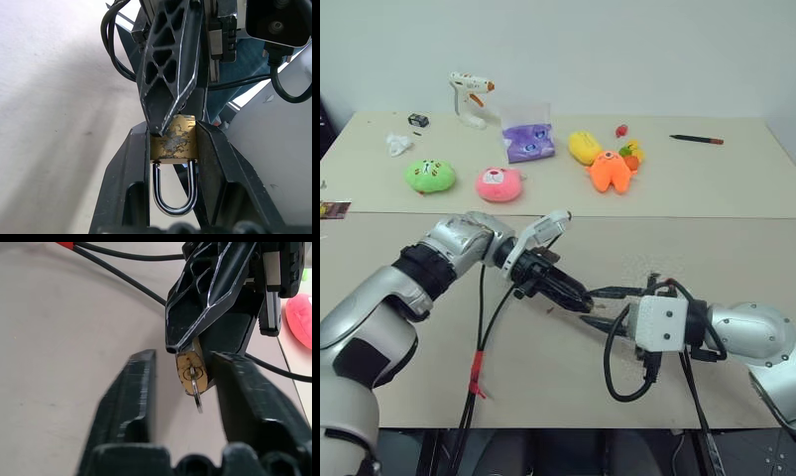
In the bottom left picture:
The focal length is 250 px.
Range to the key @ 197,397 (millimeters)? Roughly 115 mm.
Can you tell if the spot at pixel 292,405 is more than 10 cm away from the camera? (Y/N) N
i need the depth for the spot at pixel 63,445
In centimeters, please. Close to 15.8 cm.
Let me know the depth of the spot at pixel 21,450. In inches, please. The depth is 5.8 in.
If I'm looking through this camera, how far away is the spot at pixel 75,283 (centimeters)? Estimated at 21.3 cm.
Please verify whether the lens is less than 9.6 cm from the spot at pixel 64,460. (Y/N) N
